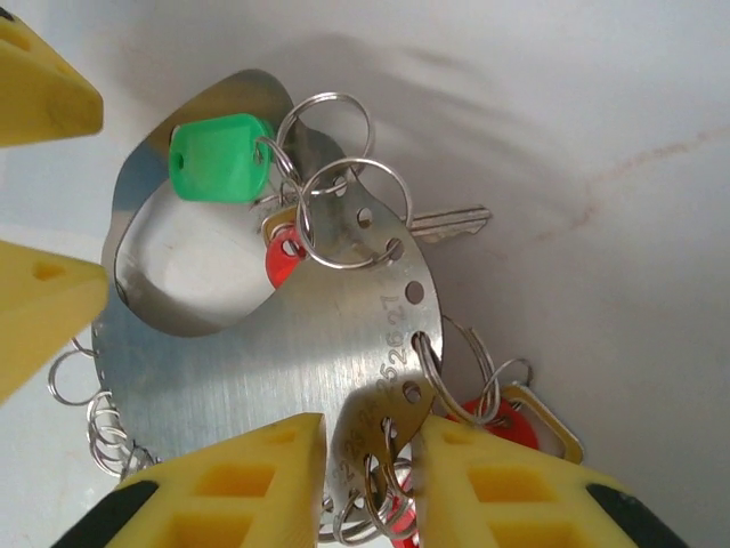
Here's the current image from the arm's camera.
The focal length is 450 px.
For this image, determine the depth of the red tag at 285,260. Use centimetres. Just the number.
13.0
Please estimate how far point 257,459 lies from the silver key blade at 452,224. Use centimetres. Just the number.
7.0
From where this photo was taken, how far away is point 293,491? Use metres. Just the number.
0.063
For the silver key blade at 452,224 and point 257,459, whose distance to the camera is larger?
silver key blade at 452,224
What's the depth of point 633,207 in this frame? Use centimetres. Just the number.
9.3
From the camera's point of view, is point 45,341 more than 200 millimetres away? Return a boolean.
false
